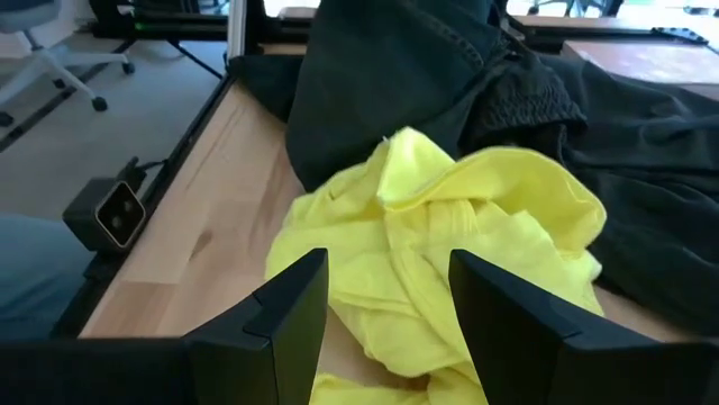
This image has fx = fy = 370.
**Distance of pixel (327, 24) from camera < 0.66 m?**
Yes

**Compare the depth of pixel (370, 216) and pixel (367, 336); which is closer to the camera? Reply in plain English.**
Of pixel (370, 216) and pixel (367, 336), nearest the camera position is pixel (367, 336).

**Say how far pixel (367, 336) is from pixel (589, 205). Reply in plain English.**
The straight-line distance between pixel (367, 336) and pixel (589, 205) is 0.161 m.

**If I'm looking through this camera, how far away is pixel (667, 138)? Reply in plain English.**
The camera sees pixel (667, 138) at a depth of 0.358 m.

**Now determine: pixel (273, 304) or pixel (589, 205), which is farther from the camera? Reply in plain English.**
Between pixel (273, 304) and pixel (589, 205), the one lying at greater depth is pixel (589, 205).

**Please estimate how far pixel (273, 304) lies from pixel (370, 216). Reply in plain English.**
The real-world distance between pixel (273, 304) and pixel (370, 216) is approximately 0.184 m.

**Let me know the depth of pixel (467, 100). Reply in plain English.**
Looking through the camera, pixel (467, 100) is about 0.369 m away.

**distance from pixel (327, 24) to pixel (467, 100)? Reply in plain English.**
Measured point to point, pixel (327, 24) and pixel (467, 100) are 0.156 m apart.

